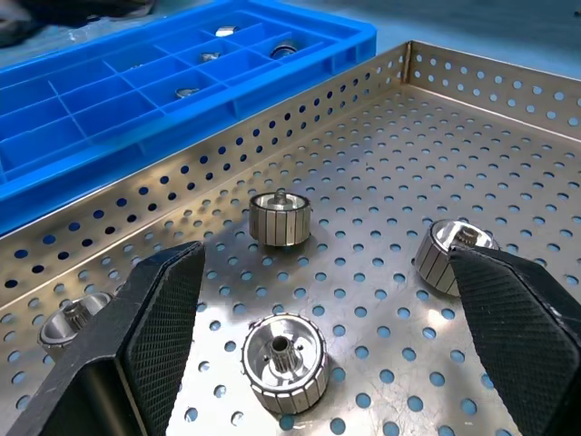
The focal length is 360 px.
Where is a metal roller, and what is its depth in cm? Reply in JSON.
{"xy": [279, 213], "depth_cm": 19.2}
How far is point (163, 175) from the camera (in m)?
0.23
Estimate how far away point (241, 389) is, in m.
0.16
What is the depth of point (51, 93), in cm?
35.5
